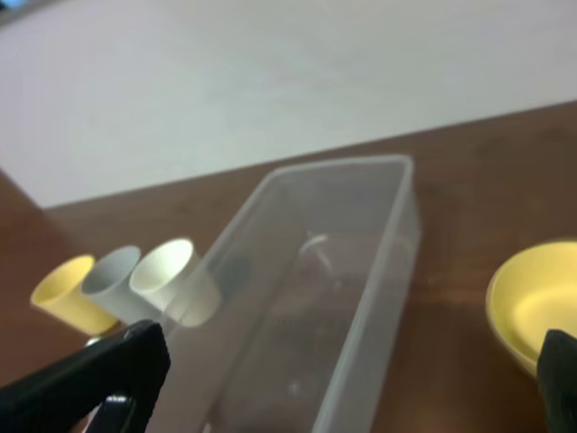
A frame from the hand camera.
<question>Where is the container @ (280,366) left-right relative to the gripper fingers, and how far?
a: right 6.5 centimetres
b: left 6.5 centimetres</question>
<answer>b</answer>
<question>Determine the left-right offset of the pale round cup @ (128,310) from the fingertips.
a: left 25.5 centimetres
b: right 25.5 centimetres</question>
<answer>a</answer>
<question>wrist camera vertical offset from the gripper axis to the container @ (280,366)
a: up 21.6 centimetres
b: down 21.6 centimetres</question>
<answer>b</answer>
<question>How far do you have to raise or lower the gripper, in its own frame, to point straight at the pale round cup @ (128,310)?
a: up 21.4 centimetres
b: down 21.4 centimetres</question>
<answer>b</answer>
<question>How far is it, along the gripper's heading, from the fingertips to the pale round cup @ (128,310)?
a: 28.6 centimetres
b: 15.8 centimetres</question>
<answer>a</answer>
